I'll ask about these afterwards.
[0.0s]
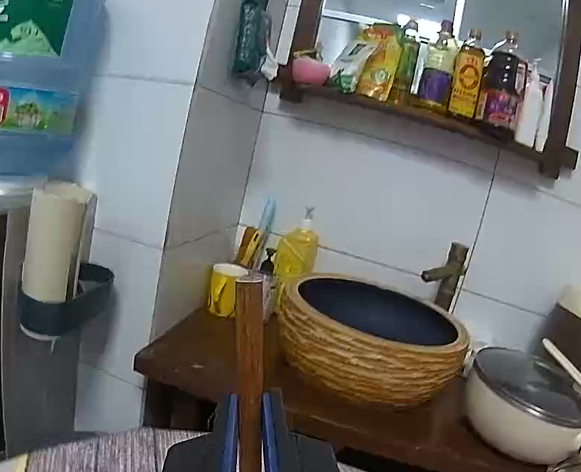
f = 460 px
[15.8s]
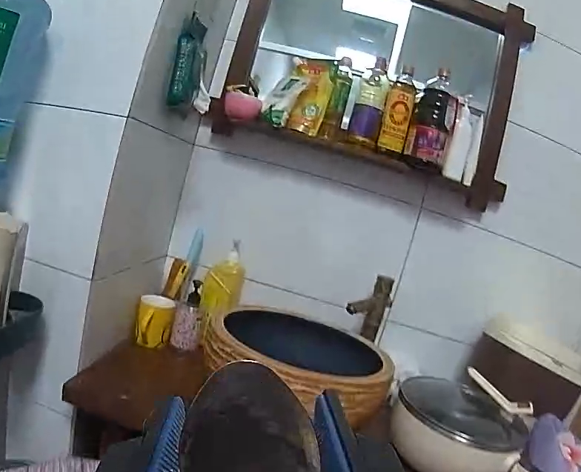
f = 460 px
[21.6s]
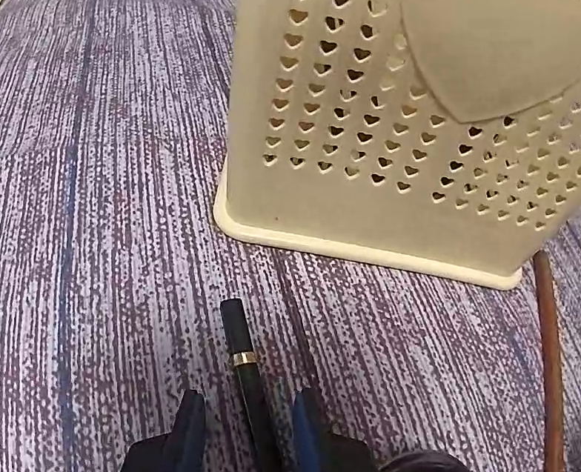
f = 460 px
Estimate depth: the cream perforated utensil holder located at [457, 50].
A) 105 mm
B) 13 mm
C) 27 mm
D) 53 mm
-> A) 105 mm
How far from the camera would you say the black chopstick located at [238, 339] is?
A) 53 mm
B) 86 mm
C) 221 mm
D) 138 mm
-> D) 138 mm
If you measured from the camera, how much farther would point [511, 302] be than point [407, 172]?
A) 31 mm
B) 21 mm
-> A) 31 mm
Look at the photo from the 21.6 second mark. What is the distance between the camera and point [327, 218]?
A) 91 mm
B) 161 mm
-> B) 161 mm
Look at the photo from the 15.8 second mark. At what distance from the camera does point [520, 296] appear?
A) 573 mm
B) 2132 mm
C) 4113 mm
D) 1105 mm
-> D) 1105 mm
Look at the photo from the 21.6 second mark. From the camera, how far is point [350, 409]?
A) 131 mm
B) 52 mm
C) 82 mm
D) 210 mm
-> A) 131 mm
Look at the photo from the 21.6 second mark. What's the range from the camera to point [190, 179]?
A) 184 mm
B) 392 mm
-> A) 184 mm
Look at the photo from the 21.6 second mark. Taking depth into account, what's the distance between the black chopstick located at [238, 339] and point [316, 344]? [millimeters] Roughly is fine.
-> 25 mm
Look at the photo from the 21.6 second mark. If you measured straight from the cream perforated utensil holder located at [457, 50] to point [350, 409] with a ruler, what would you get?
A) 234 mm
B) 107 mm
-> B) 107 mm
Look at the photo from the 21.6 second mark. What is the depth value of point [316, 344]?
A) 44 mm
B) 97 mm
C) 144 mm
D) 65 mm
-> C) 144 mm
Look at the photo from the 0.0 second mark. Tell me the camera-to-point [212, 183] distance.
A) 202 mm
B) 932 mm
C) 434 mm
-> B) 932 mm
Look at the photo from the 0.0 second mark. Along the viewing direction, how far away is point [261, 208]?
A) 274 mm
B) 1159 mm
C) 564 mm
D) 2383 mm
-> B) 1159 mm
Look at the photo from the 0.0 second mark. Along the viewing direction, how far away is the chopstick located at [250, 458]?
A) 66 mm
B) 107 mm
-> B) 107 mm
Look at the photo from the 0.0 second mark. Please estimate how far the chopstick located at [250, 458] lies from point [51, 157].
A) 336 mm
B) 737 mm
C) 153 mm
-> B) 737 mm
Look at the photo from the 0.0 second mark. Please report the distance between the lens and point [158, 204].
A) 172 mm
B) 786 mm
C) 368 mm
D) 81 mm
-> B) 786 mm
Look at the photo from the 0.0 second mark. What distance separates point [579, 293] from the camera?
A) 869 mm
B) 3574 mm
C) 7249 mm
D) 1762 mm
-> A) 869 mm
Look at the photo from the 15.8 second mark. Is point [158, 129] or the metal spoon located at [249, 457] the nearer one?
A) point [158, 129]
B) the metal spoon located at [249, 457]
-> B) the metal spoon located at [249, 457]
